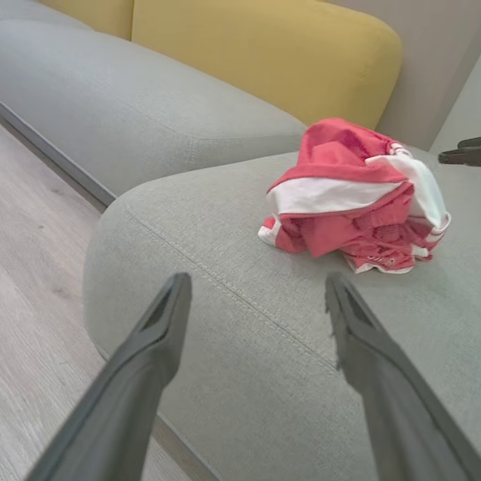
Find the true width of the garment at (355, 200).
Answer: 17.7 cm
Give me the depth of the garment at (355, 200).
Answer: Roughly 31.7 cm from the viewpoint.
